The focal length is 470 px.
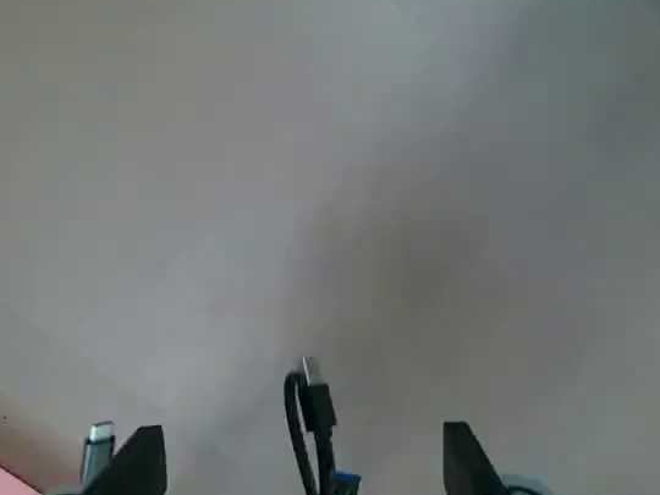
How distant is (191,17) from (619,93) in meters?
0.334

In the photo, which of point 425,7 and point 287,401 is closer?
point 425,7

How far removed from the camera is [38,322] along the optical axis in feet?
1.548

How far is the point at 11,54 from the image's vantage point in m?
0.407

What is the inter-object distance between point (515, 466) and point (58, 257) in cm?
47.9

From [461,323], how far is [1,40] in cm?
46.1

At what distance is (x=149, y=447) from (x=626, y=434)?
44.6cm

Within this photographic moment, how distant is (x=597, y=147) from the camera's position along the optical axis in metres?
0.363

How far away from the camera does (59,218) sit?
0.440 meters

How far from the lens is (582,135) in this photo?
36.3 centimetres

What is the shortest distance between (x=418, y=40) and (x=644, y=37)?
0.161 metres

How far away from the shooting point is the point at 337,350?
43.5 centimetres

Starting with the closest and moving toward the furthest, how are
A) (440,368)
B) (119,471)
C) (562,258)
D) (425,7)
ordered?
(119,471) < (425,7) < (562,258) < (440,368)

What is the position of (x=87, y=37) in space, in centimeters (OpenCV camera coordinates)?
(-20.0, -17.4, 39.5)

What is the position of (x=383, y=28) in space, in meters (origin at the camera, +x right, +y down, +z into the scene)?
(0.041, -0.167, 0.364)

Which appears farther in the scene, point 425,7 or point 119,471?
point 425,7

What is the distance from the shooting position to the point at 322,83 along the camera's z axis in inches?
14.93

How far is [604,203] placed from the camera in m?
0.373

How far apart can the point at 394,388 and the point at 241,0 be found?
13.93 inches

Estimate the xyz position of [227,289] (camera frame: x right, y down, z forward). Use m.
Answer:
(-0.094, 0.038, 0.435)

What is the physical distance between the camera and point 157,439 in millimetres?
131

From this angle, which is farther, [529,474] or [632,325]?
[529,474]

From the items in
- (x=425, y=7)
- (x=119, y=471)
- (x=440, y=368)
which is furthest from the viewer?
(x=440, y=368)
